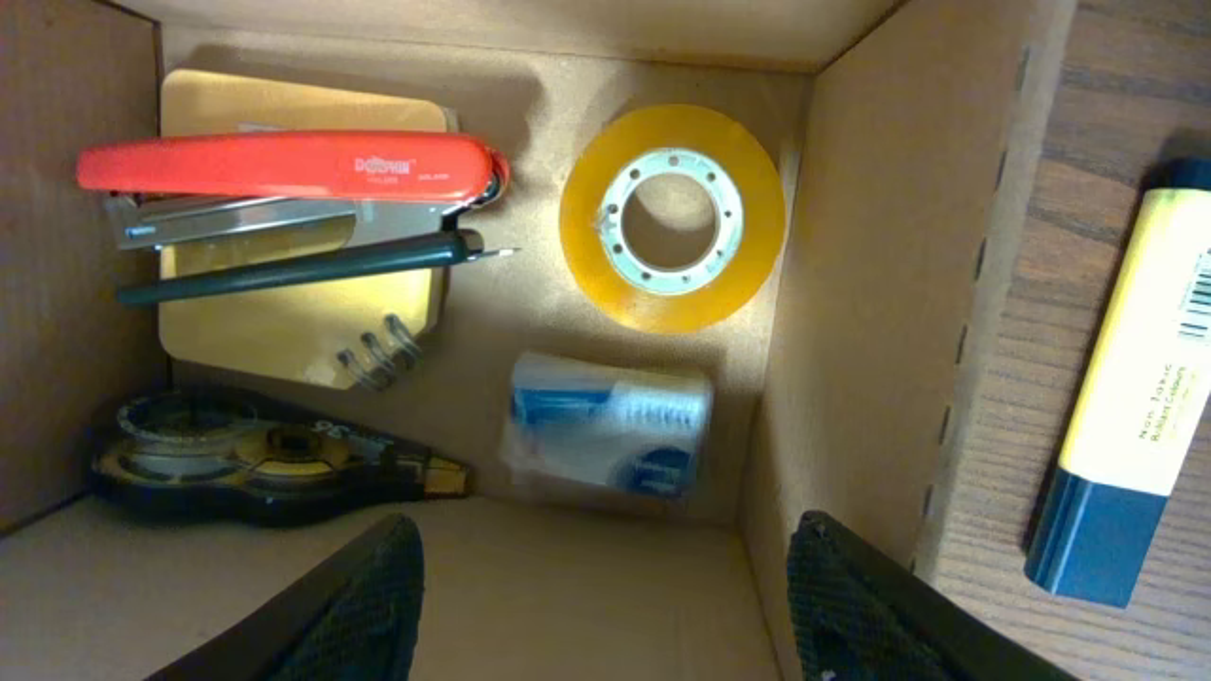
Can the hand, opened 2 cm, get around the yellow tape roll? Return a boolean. false
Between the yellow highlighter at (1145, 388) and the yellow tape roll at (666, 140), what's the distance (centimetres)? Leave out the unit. 13.6
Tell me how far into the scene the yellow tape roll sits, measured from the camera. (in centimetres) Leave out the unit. 15.1
